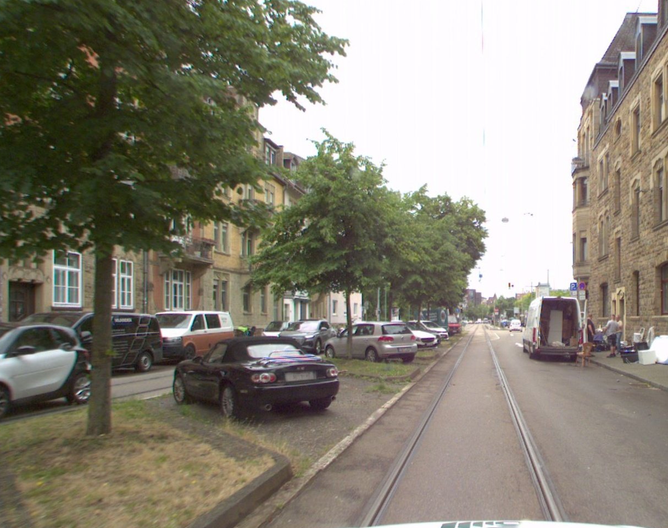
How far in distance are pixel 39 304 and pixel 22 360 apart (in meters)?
12.0

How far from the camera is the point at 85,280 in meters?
23.4

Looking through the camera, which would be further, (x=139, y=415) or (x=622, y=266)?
(x=622, y=266)

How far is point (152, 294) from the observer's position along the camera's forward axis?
2710 centimetres

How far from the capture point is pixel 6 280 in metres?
20.3

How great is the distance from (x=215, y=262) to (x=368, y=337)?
648 inches

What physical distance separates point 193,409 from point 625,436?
6.17 m

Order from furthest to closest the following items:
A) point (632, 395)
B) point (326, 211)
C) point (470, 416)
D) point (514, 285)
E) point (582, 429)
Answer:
point (514, 285) → point (326, 211) → point (632, 395) → point (470, 416) → point (582, 429)

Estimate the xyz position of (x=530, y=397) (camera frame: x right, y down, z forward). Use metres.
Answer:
(3.92, 2.63, 9.94)

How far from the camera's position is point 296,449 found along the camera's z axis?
5940 mm

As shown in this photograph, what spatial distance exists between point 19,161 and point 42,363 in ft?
19.3

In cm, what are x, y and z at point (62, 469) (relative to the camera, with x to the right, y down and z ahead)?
(-228, 181, 533)

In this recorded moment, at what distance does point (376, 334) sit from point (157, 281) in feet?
42.6

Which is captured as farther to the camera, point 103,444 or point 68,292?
point 68,292

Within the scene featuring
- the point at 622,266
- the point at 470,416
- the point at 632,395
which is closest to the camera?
the point at 470,416

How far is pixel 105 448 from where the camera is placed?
5.84 metres

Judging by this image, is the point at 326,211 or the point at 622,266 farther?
the point at 622,266

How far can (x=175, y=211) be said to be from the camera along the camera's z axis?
20.3ft

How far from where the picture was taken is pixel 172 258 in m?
6.36

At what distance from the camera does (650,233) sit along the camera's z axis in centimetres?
1888

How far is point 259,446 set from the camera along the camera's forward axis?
5.84 meters

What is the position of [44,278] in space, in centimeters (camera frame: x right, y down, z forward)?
(-938, 64, 2156)

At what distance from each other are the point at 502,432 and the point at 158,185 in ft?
16.2
